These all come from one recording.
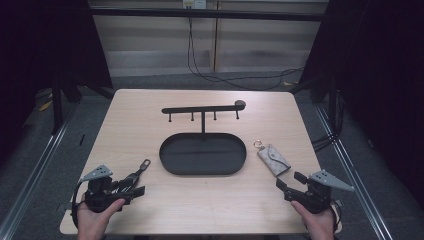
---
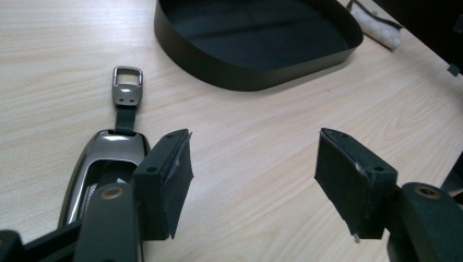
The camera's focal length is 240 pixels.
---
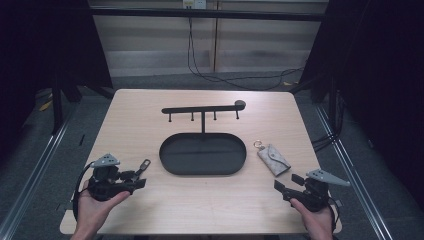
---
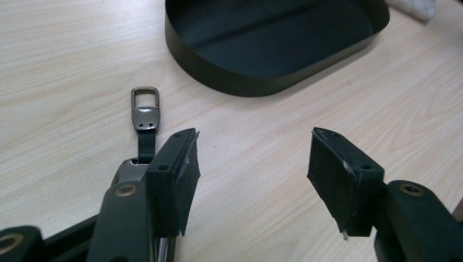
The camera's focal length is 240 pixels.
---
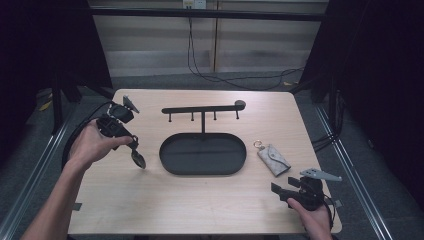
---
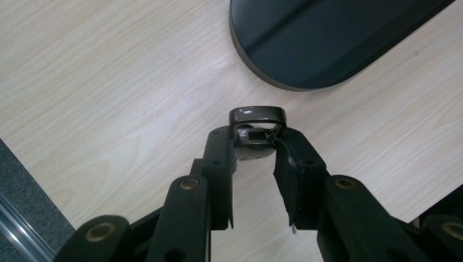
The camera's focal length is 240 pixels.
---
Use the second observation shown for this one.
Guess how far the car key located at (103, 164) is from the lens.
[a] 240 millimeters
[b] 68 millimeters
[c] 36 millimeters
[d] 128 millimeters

[d] 128 millimeters

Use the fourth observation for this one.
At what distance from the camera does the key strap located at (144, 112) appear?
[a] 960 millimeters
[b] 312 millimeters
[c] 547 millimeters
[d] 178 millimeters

[d] 178 millimeters

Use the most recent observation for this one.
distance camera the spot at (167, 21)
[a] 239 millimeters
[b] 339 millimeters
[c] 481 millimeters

[a] 239 millimeters

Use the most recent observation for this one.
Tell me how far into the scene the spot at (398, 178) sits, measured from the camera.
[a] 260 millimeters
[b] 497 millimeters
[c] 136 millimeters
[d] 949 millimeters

[a] 260 millimeters

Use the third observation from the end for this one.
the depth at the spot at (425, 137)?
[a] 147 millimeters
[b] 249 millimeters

[b] 249 millimeters

